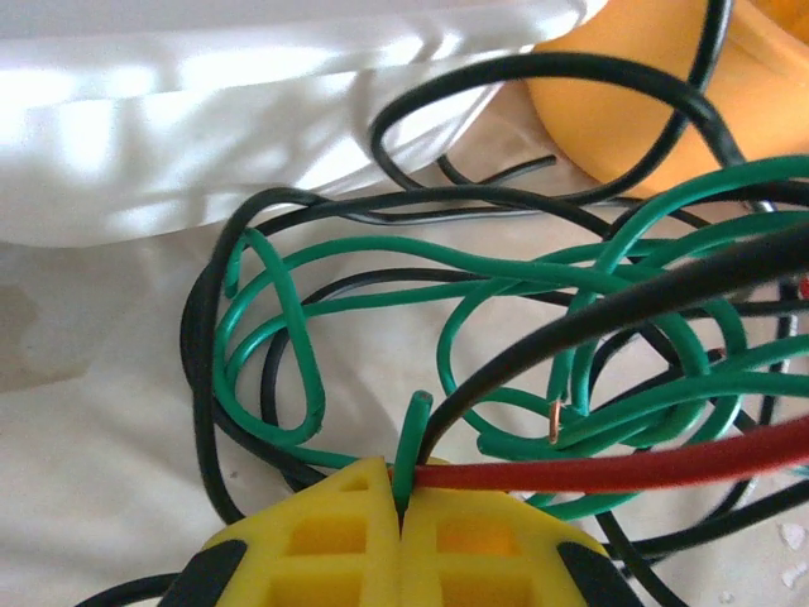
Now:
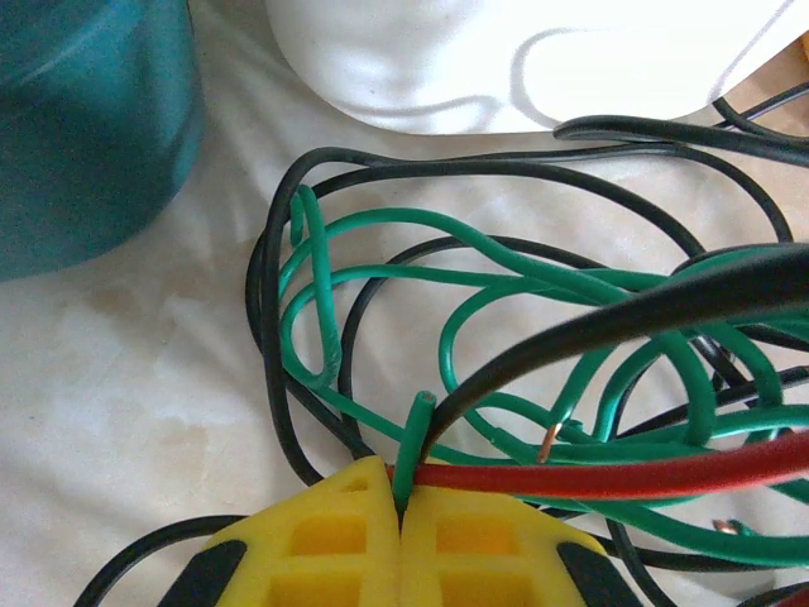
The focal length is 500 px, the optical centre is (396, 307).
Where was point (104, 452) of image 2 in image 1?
out of view
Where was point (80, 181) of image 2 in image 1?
out of view
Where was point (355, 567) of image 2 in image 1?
on the gripper
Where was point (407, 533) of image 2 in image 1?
on the gripper
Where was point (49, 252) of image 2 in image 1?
out of view
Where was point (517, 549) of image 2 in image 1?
on the gripper
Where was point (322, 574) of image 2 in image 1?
on the gripper
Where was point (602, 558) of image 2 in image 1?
on the gripper
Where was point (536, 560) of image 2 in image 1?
on the gripper
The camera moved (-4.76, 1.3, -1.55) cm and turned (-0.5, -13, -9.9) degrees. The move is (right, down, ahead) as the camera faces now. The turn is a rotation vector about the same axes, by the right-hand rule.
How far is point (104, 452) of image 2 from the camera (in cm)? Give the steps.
Same point in image 1: out of view, so can't triangulate
Depth ≈ 10.6 cm
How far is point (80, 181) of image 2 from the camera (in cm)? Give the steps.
Same point in image 1: out of view, so can't triangulate
Depth ≈ 8.4 cm
